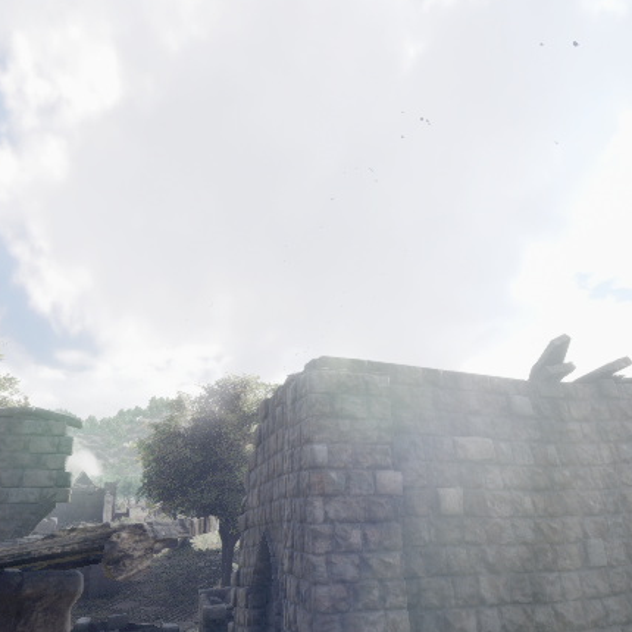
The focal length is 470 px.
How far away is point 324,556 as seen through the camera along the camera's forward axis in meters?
5.81

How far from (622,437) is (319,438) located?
6.38 metres

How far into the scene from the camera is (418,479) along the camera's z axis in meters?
7.14

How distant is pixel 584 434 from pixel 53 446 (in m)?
12.0

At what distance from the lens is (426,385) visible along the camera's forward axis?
7.98m

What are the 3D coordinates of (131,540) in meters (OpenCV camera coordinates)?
(-1.09, 1.33, 2.57)

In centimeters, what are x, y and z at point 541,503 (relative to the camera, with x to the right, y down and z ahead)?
(374, 319, 781)

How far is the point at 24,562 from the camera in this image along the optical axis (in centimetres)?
258

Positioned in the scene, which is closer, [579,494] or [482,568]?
[482,568]

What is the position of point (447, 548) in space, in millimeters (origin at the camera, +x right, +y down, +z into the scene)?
(1946, 3518, 6808)

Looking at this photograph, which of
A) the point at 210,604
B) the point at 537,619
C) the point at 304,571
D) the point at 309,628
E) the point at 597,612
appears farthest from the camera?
the point at 210,604

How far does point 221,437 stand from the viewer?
21105 mm

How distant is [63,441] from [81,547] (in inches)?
411

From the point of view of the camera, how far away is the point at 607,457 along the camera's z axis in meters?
8.81

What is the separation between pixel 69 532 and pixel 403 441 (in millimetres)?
5588

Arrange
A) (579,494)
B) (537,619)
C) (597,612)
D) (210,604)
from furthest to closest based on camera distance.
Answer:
(210,604) → (579,494) → (597,612) → (537,619)

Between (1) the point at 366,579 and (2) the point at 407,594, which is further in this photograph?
(2) the point at 407,594

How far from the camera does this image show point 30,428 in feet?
37.0

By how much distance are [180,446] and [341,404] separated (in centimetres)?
1364

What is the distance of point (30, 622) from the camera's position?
2493 mm

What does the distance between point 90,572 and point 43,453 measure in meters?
14.8

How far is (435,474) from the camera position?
7.31 m

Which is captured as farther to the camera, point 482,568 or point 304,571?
point 482,568
